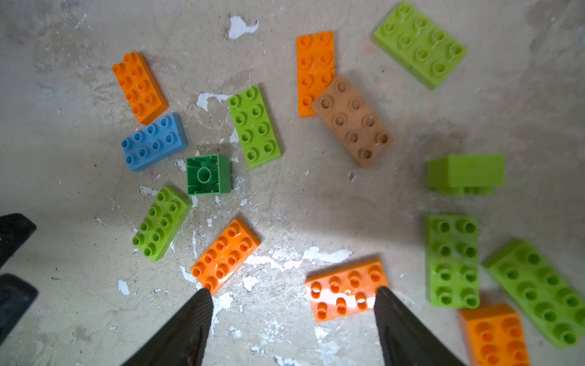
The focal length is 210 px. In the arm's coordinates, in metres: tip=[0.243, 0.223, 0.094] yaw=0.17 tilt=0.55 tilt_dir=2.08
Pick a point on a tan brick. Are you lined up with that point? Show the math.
Tan brick: pixel (351, 120)
Spot straight below the gripper: (311, 250)
Error right in the picture ~ 0.032 m
Error up in the picture ~ 0.099 m
Picture right, in the arm's axes = (cos(yaw), sin(yaw)) = (cos(0.17), sin(0.17)) = (0.986, 0.169)
Picture up, in the arm's axes = (-sin(yaw), cos(yaw)) = (-0.169, 0.986)
Move = error right * picture right + error up * picture up = 0.032 * (0.986, 0.169) + 0.099 * (-0.169, 0.986) = (0.015, 0.103) m
Goal = tip + move = (0.243, 0.223) + (0.015, 0.103) = (0.258, 0.326) m
Distance to move = sqrt(0.015**2 + 0.103**2) = 0.104 m
Lined up (within 0.02 m)? 0.104 >= 0.02, so no
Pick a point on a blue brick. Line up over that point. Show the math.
Blue brick: pixel (155, 142)
Spot straight below the gripper: (311, 250)
Error right in the picture ~ -0.148 m
Error up in the picture ~ 0.090 m
Picture right, in the arm's axes = (cos(yaw), sin(yaw)) = (cos(0.17), sin(0.17)) = (0.986, 0.169)
Picture up, in the arm's axes = (-sin(yaw), cos(yaw)) = (-0.169, 0.986)
Move = error right * picture right + error up * picture up = -0.148 * (0.986, 0.169) + 0.090 * (-0.169, 0.986) = (-0.161, 0.064) m
Goal = tip + move = (0.243, 0.223) + (-0.161, 0.064) = (0.082, 0.287) m
Distance to move = sqrt((-0.161)**2 + 0.064**2) = 0.173 m
Lined up already (within 0.02 m)? 0.173 >= 0.02, so no
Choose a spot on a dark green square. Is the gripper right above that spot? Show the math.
Dark green square: pixel (207, 174)
Spot straight below the gripper: (311, 250)
Error right in the picture ~ -0.093 m
Error up in the picture ~ 0.062 m
Picture right, in the arm's axes = (cos(yaw), sin(yaw)) = (cos(0.17), sin(0.17)) = (0.986, 0.169)
Picture up, in the arm's axes = (-sin(yaw), cos(yaw)) = (-0.169, 0.986)
Move = error right * picture right + error up * picture up = -0.093 * (0.986, 0.169) + 0.062 * (-0.169, 0.986) = (-0.102, 0.045) m
Goal = tip + move = (0.243, 0.223) + (-0.102, 0.045) = (0.141, 0.268) m
Distance to move = sqrt((-0.102)**2 + 0.045**2) = 0.111 m
Lined up (within 0.02 m)? 0.111 >= 0.02, so no
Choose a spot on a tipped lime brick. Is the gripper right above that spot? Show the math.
Tipped lime brick: pixel (465, 172)
Spot straight below the gripper: (311, 250)
Error right in the picture ~ 0.102 m
Error up in the picture ~ 0.060 m
Picture right, in the arm's axes = (cos(yaw), sin(yaw)) = (cos(0.17), sin(0.17)) = (0.986, 0.169)
Picture up, in the arm's axes = (-sin(yaw), cos(yaw)) = (-0.169, 0.986)
Move = error right * picture right + error up * picture up = 0.102 * (0.986, 0.169) + 0.060 * (-0.169, 0.986) = (0.090, 0.076) m
Goal = tip + move = (0.243, 0.223) + (0.090, 0.076) = (0.333, 0.299) m
Distance to move = sqrt(0.090**2 + 0.076**2) = 0.118 m
Lined up (within 0.02 m)? 0.118 >= 0.02, so no
